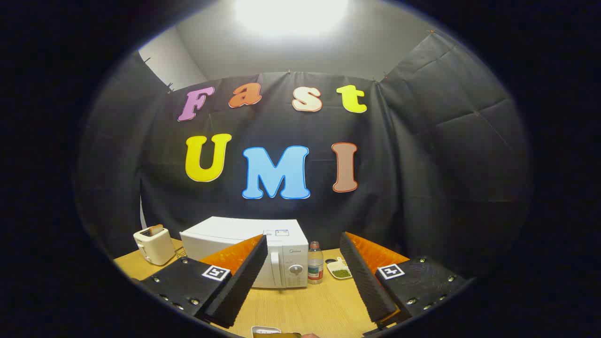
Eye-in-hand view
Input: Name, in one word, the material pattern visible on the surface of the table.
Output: woodgrain
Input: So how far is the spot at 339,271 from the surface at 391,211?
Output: Around 44.9cm.
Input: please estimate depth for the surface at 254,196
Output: Around 72.7cm.
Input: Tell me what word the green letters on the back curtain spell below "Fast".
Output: The letters below "Fast" aren't green; they're yellow, blue and brown, spelling "UMI".
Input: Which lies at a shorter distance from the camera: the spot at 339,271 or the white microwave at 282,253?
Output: The white microwave.
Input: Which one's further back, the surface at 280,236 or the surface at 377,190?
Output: The surface at 377,190.
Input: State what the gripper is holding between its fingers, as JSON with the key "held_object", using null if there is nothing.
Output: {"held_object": null}
